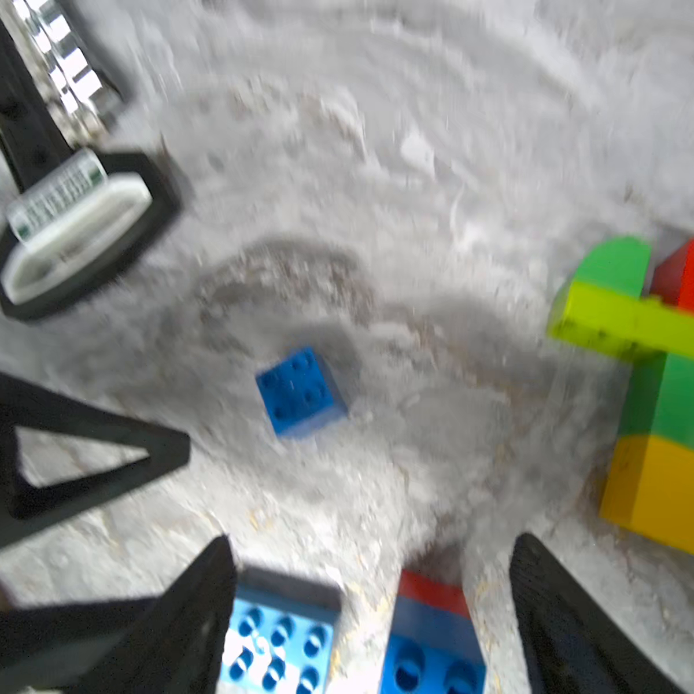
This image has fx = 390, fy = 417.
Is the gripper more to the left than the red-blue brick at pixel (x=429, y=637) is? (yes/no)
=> yes
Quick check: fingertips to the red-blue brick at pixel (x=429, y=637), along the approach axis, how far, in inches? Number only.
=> 0.5
